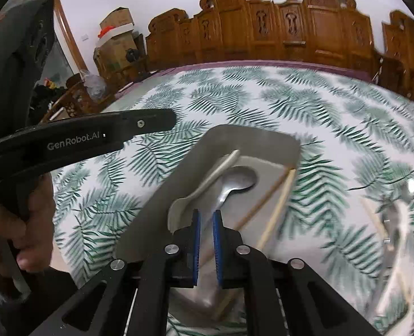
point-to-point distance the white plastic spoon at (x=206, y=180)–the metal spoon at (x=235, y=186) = 43 millimetres.
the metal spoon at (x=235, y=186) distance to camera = 212 millimetres.
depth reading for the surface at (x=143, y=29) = 1431 millimetres.
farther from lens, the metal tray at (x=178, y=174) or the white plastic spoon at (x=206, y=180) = The white plastic spoon.
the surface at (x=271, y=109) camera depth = 327 millimetres.
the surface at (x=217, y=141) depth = 240 millimetres.
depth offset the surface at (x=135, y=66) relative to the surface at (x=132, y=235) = 1407 millimetres.
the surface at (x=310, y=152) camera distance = 224 millimetres.
